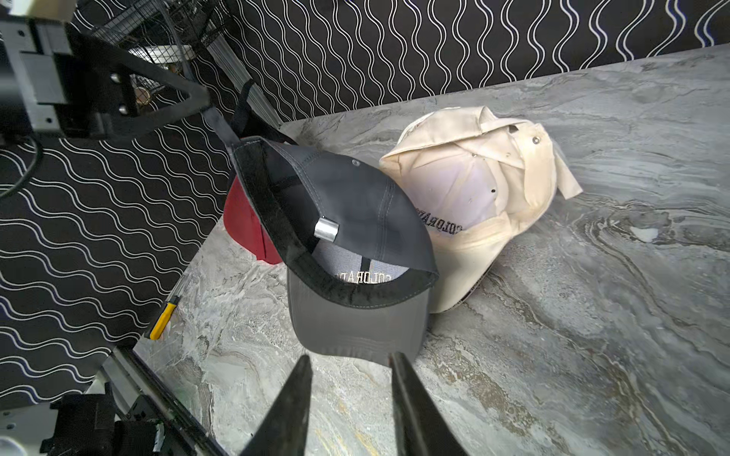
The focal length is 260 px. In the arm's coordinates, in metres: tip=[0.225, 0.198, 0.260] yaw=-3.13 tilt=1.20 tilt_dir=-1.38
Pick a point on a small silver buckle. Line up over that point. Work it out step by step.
Small silver buckle: at (327, 229)
Spot straight below the gripper: (452, 423)
Gap right in the image: about -0.053 m
Gap up in the image: about 0.119 m
Image right, in the arm's axes = (cos(yaw), sin(yaw)) = (cos(-3.13), sin(-3.13)) = (-1.000, -0.012)
Image up, in the arm's axes = (-sin(yaw), cos(yaw)) = (0.012, -1.000)
Move = gap right * image right + gap up * image up = -0.053 * (-1.000, -0.012) + 0.119 * (0.012, -1.000) = (0.054, -0.118) m
Target = tip + move = (0.225, 0.198) + (0.054, -0.118) = (0.279, 0.080) m
Length of the move = sqrt(0.054^2 + (-0.118)^2) = 0.130 m
Lined up before moving (within 0.02 m)? 0.130 >= 0.02, so no
